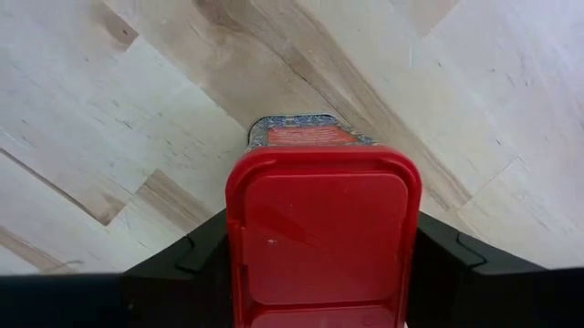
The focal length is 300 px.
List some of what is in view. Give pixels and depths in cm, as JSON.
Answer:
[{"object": "red lid", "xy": [321, 228], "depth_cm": 7.1}]

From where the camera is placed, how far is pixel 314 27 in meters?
0.134

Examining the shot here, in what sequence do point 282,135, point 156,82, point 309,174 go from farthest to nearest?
point 156,82 > point 282,135 > point 309,174

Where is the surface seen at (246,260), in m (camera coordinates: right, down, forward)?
(-0.011, 0.024, 0.072)

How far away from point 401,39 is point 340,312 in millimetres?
120

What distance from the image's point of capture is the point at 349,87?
0.466ft

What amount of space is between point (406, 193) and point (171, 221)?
0.408ft

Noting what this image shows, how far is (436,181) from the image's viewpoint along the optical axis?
0.156 metres

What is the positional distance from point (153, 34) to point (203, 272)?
4.53 inches

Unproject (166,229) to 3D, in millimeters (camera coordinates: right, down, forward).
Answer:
(-65, 35, 154)

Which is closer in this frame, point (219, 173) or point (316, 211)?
point (316, 211)

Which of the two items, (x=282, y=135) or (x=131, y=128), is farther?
(x=131, y=128)

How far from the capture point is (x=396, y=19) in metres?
0.135

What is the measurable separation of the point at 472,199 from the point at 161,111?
0.547ft

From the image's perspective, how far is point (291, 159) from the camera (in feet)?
0.223

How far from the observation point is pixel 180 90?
0.138m

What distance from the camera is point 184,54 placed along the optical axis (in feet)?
0.441

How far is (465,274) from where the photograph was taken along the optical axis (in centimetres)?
5.9
